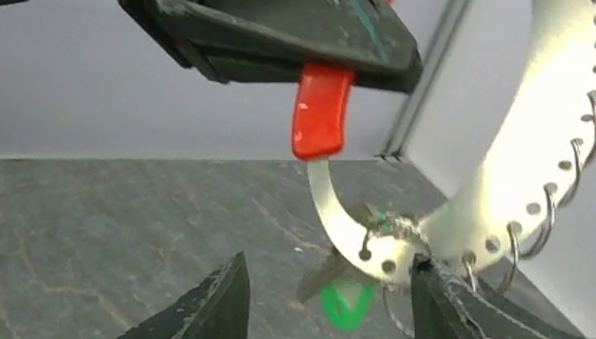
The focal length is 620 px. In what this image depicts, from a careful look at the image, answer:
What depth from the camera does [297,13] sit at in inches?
8.05

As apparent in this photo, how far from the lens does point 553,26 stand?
19.0 cm

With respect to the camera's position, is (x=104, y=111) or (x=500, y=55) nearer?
(x=104, y=111)

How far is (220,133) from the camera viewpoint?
920 millimetres

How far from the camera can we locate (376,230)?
18.6cm

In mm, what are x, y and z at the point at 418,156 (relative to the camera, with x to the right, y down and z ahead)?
(207, -21, 1059)

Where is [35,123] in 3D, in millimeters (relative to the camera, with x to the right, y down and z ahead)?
(-320, -55, 785)

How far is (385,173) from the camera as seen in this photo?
96.5 cm

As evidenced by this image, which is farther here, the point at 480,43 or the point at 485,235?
the point at 480,43

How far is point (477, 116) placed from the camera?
947 millimetres

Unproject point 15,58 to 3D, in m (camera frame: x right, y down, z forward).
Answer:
(-0.320, -0.125, 0.732)

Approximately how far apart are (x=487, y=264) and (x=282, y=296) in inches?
19.22

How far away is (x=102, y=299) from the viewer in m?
0.57

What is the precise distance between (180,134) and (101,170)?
0.17 m

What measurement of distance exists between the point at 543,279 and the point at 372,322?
1.061 feet

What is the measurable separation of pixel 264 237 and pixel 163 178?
147mm

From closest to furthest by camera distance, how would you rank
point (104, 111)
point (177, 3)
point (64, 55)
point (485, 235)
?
point (485, 235) < point (177, 3) < point (64, 55) < point (104, 111)

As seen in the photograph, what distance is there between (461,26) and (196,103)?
428 mm

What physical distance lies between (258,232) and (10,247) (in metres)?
0.26

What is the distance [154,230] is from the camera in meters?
0.68

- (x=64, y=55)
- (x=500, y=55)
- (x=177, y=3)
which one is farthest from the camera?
(x=500, y=55)

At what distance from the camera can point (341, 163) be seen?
946 mm

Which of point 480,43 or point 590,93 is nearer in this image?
point 590,93
